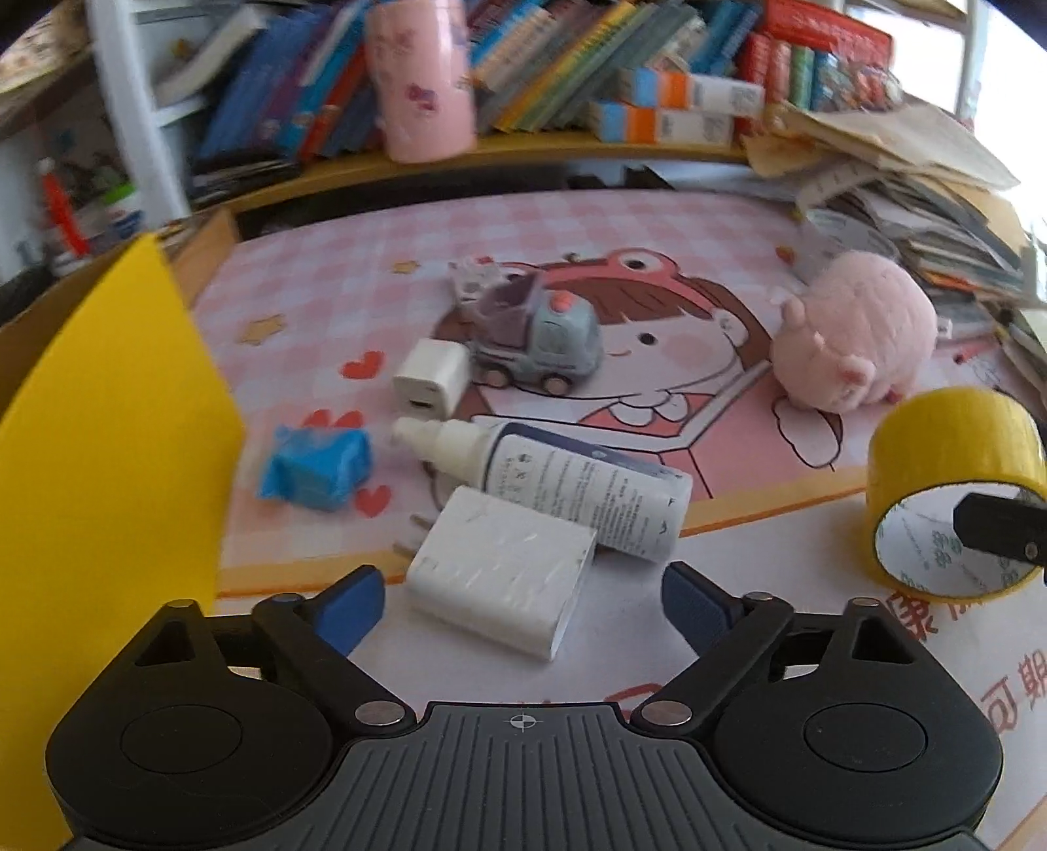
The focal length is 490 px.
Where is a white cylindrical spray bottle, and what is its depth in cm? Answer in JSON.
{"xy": [634, 503], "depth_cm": 15.4}
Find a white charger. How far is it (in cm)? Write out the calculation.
Position in the image: (430, 382)
Opposite edges: (403, 362), (463, 392)
Size in pixels = √((463 − 403)² + (392 − 362)²) = 67 px
Real size ≈ 3.0 cm
Depth = focal length × real size / size in pixels = 490 × 3.0 / 67 = 21.9 cm
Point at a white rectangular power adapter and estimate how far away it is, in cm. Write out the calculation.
Position in the image: (496, 568)
Opposite edges: (424, 540), (576, 597)
Size in pixels = √((576 − 424)² + (597 − 540)²) = 162 px
Real size ≈ 5.0 cm
Depth = focal length × real size / size in pixels = 490 × 5.0 / 162 = 15.1 cm
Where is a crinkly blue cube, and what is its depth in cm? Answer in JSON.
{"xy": [314, 468], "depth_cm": 17.3}
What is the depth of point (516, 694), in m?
0.141
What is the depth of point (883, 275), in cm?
17.6
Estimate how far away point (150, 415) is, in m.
0.137
